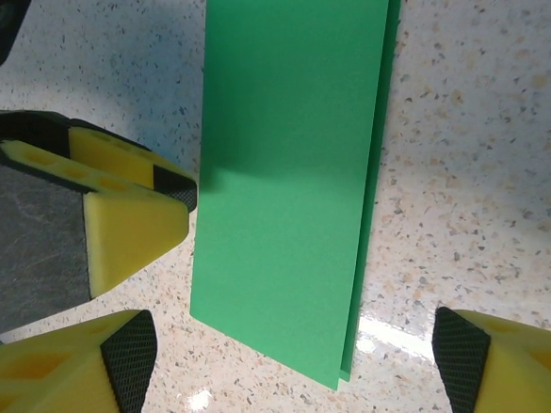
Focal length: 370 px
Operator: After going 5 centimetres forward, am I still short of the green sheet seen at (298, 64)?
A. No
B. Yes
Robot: B. Yes
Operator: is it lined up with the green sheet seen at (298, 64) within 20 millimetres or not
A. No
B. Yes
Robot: A. No
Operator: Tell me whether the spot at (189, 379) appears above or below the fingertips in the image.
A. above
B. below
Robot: B. below
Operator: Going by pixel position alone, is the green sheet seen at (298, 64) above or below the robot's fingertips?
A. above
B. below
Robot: A. above
